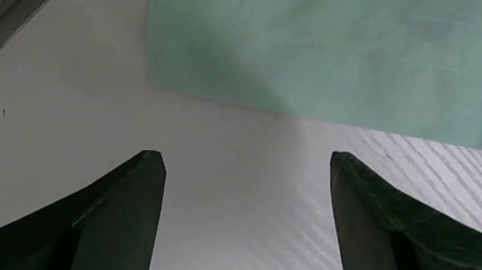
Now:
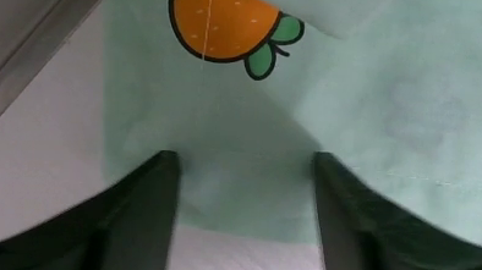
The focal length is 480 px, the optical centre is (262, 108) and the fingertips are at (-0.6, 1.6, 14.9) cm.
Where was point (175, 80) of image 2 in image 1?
out of view
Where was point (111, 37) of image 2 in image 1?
out of view
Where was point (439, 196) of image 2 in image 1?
[447, 81]
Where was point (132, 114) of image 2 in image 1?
out of view
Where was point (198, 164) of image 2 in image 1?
[237, 43]
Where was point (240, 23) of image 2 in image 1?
out of view
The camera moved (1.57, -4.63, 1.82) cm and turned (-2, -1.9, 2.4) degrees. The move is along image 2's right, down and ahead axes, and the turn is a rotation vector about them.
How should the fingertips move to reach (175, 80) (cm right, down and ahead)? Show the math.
Same point in image 1: out of view, so can't triangulate
Depth ≈ 14.5 cm
Right of the camera = (x - centre x) * depth / focal length = (175 - 262) * 14.5 / 480 = -2.6 cm
Down from the camera = (y - centre y) * depth / focal length = (80 - 108) * 14.5 / 480 = -0.8 cm
Offset = (right, down, depth) - fingertips = (-2.6, -0.8, 14.5) - (-0.6, 1.6, 14.9) = (-2.0, -2.4, -0.4) cm
Would closing now pinch that exact spot? no
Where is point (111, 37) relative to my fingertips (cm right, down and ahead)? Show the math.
Same point in image 1: out of view, so can't triangulate
Depth ≈ 14.3 cm
Right of the camera = (x - centre x) * depth / focal length = (111 - 262) * 14.3 / 480 = -4.5 cm
Down from the camera = (y - centre y) * depth / focal length = (37 - 108) * 14.3 / 480 = -2.1 cm
Offset = (right, down, depth) - fingertips = (-4.5, -2.1, 14.3) - (-0.6, 1.6, 14.9) = (-3.9, -3.7, -0.6) cm
Would closing now pinch that exact spot? no
